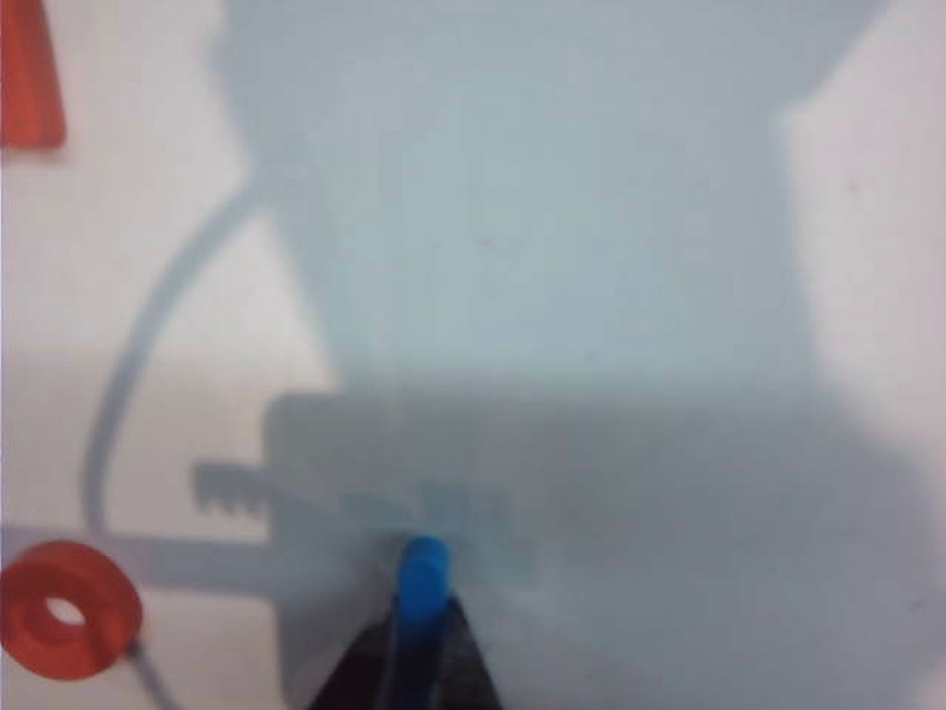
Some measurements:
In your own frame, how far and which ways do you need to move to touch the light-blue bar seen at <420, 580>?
0 mm right, 5 mm up, 2 mm forward
